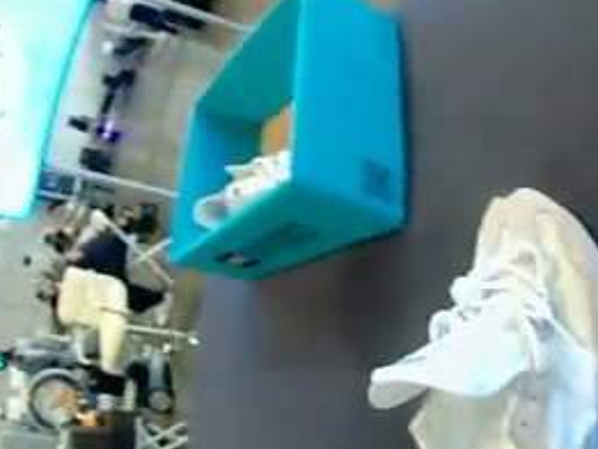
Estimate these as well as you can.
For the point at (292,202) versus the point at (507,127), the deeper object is the point at (292,202).
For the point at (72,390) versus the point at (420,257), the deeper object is the point at (72,390).
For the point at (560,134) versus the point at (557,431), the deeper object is the point at (560,134).
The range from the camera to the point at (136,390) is 320.4 centimeters.
